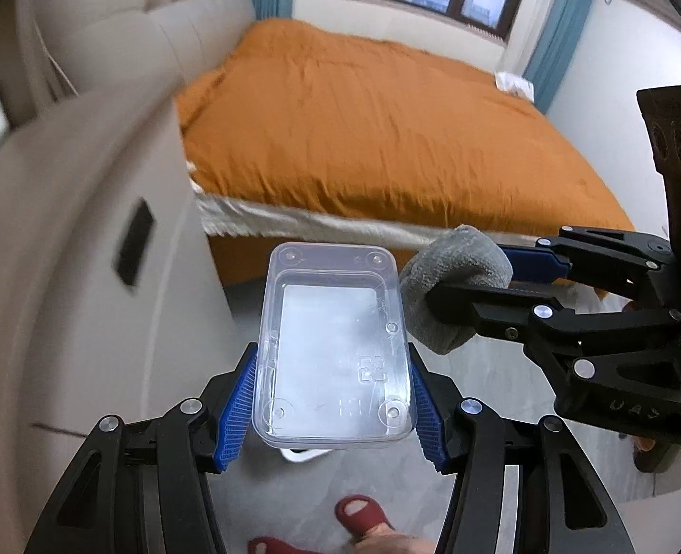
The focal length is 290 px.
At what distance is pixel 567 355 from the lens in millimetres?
72

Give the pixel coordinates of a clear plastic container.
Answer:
(335,347)

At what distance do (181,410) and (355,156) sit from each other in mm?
649

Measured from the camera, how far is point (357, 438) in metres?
0.090

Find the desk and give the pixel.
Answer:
(41, 257)

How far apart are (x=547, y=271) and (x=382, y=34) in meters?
2.416

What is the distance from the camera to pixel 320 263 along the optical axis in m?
0.130

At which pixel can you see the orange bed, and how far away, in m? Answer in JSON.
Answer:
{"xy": [389, 122], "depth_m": 0.755}

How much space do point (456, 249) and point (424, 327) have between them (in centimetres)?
3.6

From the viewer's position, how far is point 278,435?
8.8 cm

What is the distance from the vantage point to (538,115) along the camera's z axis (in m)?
1.339

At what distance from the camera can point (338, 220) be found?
628 mm

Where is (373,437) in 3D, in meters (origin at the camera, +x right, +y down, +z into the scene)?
(0.012, 0.055, 0.091)

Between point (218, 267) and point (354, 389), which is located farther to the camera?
point (218, 267)

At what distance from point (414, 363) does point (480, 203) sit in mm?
687

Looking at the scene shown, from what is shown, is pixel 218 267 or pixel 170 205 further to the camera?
pixel 218 267

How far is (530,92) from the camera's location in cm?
139.8

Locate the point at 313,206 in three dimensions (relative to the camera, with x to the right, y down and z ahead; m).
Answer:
(-0.054, -0.146, 0.594)

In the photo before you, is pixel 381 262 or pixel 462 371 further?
pixel 462 371

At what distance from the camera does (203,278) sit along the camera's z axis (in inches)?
17.12

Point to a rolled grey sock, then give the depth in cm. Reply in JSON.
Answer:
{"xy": [466, 260], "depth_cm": 11.6}
